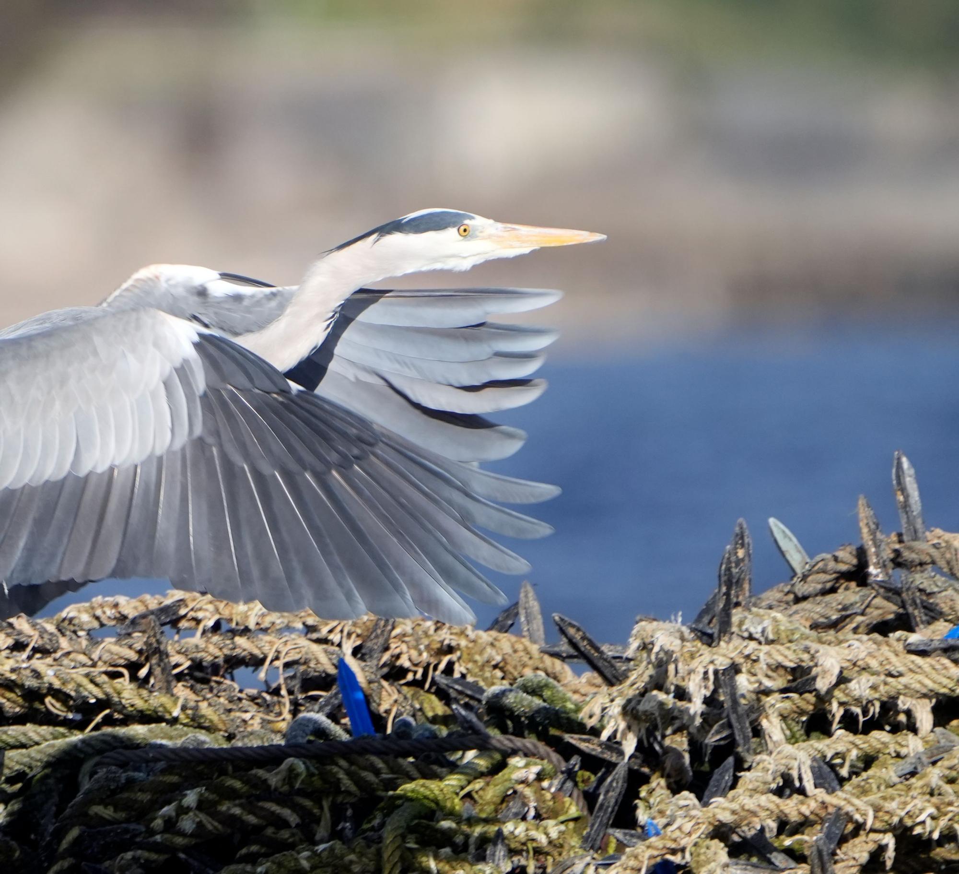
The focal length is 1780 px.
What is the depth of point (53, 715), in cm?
182.0
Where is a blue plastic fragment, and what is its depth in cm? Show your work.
Location: (354, 700)
Endpoints: (340, 659), (364, 733)
Span in the image = √((364 − 340)² + (733 − 659)²) = 78 px
Physical span ≈ 7.8 cm
Depth = focal length × physical span ÷ span in the image = 1780 × 7.8 ÷ 78 = 178.0 cm
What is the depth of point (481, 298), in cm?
222.1
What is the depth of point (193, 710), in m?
1.81
